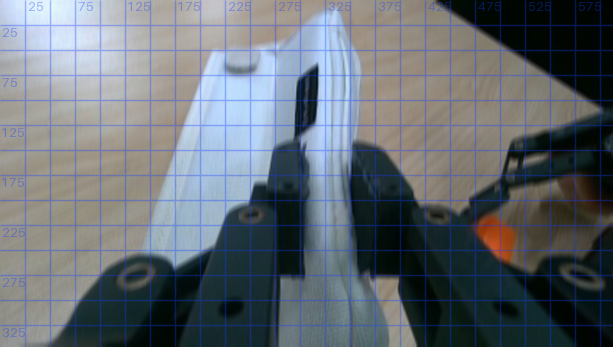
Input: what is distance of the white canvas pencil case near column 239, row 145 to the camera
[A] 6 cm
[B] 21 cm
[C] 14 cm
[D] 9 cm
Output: [B]
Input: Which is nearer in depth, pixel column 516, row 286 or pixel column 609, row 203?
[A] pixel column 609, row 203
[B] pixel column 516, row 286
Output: [B]
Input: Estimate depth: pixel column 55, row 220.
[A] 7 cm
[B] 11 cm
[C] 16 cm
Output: [C]
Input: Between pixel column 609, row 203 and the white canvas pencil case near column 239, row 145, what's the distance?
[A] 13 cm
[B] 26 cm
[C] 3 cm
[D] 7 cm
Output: [B]
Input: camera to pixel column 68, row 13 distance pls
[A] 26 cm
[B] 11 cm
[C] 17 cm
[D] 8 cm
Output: [A]
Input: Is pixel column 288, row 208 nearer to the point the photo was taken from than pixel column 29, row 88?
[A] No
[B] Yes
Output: [B]
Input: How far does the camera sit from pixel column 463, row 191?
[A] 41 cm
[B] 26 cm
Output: [B]
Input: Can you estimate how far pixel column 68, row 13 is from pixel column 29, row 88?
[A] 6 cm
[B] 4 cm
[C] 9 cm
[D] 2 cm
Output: [C]
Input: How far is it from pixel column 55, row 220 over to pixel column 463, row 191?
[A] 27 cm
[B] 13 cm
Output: [A]
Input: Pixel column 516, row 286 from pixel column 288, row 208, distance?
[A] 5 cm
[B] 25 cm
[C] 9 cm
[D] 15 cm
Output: [A]
